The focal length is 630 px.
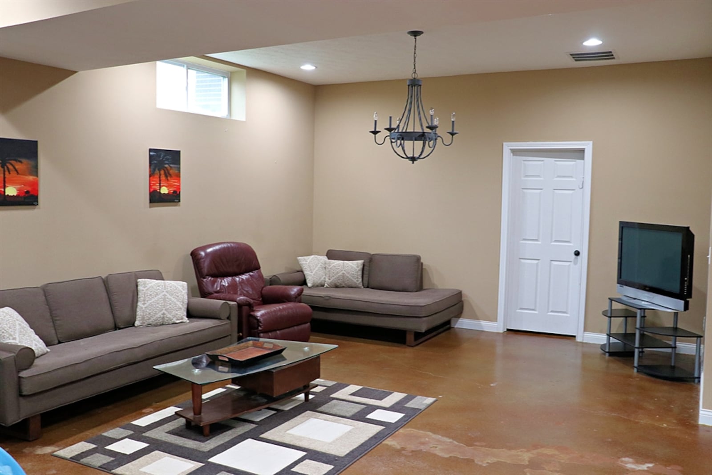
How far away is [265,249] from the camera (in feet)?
22.4

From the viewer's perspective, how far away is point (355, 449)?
11.7ft

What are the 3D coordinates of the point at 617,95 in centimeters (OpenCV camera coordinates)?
(253, -137, 612)

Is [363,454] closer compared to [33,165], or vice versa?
[363,454]

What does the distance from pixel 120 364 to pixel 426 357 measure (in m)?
2.71

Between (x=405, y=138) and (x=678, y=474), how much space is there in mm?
3079

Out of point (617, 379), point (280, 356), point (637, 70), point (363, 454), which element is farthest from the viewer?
point (637, 70)

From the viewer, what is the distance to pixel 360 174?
737cm

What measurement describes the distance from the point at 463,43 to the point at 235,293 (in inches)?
119

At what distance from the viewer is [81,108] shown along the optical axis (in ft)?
15.9

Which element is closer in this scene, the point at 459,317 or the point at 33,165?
the point at 33,165

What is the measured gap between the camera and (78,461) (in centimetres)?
338

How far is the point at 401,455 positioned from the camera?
3.53 meters

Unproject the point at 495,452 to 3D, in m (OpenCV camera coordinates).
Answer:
(0.79, 1.22, 3.60)

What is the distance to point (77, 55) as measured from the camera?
422 cm

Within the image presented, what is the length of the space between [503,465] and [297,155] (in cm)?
471

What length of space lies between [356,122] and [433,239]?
1634 mm

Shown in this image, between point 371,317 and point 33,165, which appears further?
point 371,317

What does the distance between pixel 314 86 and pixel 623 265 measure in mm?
4004

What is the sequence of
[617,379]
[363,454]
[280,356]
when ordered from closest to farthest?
[363,454]
[280,356]
[617,379]

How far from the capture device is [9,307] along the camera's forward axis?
4.02 m

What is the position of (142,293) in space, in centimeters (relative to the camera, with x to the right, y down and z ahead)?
(-165, 43, 489)

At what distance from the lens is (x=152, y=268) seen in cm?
553
